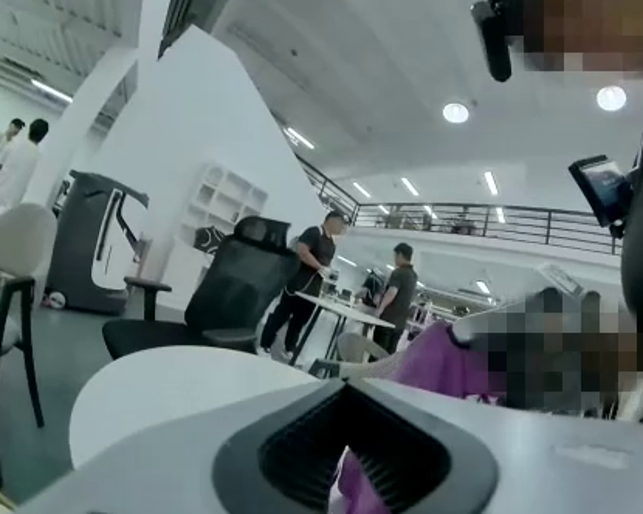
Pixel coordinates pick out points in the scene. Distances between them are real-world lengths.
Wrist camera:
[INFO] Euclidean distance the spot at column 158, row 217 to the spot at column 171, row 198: 0.3 metres
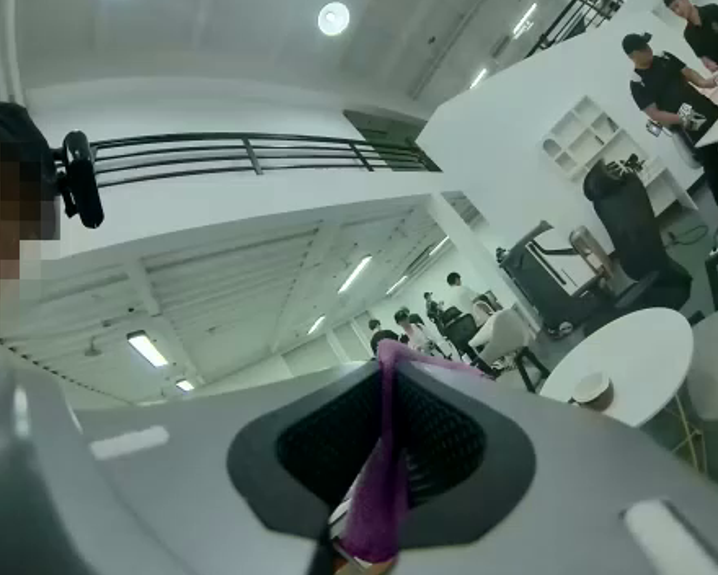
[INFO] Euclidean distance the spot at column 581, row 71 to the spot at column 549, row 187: 1.7 metres
